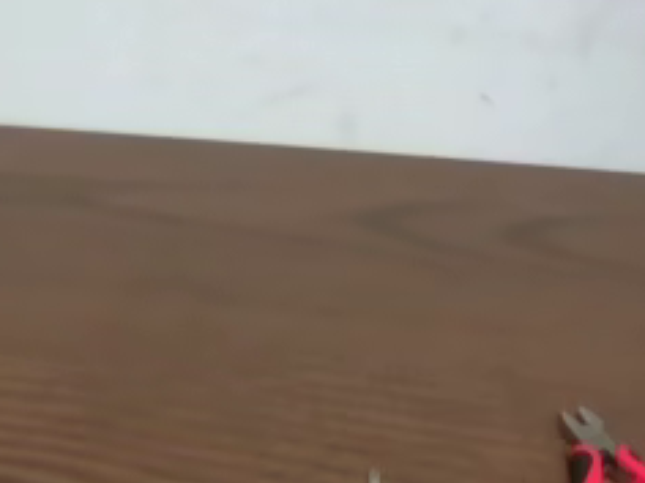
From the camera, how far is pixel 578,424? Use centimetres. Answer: 37.4
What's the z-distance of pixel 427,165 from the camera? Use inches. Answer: 24.4
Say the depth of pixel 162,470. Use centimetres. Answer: 34.6
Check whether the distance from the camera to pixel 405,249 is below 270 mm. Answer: no
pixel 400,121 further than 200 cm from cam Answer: no
